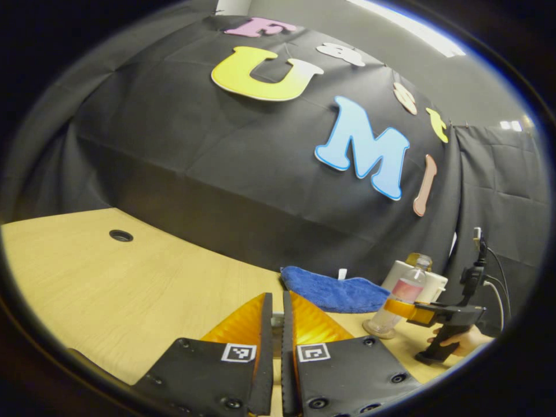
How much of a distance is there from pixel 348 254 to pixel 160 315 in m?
0.549

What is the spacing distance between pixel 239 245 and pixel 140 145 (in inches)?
17.11

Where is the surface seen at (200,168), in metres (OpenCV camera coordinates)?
(-0.198, -0.119, 0.438)

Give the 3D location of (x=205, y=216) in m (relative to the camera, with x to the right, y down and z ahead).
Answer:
(-0.188, 0.024, 0.453)

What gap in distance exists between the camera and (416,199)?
61.9 cm

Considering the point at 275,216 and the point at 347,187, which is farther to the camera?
the point at 347,187

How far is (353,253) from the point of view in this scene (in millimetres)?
559

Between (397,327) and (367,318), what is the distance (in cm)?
9.5

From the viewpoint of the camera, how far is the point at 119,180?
1.250ft

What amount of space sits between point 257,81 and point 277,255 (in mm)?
603

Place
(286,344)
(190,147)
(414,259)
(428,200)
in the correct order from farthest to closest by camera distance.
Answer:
(428,200), (414,259), (190,147), (286,344)

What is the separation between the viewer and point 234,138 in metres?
0.452

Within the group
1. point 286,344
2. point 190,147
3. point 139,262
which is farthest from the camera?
point 190,147

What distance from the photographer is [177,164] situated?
16.60 inches

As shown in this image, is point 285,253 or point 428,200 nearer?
point 285,253

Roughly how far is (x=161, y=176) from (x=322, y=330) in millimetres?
503

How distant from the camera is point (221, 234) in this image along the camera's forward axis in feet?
1.532

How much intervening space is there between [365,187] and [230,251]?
1.535 ft

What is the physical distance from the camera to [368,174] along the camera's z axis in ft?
1.810

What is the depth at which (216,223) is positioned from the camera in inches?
18.15

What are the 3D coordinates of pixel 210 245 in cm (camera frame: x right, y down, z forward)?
(-18.1, 11.1, 46.5)

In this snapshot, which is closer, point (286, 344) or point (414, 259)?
point (286, 344)

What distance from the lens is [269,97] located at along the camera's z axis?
1.494 ft
